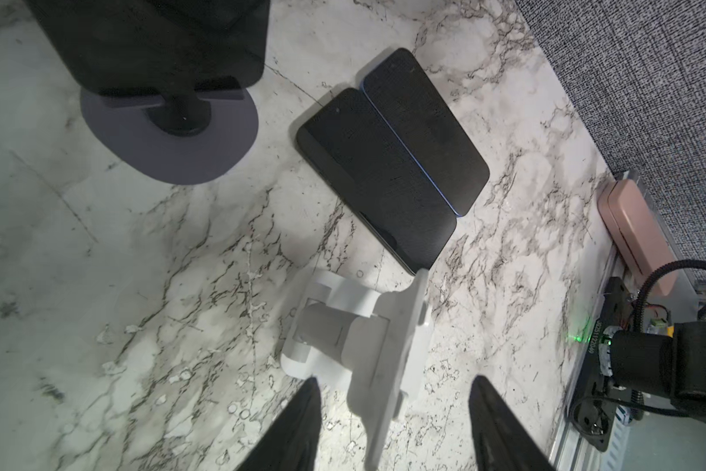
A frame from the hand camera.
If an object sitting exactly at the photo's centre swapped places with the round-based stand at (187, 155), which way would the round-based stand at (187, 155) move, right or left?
Right.

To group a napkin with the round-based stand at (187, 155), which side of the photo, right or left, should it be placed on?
Left.

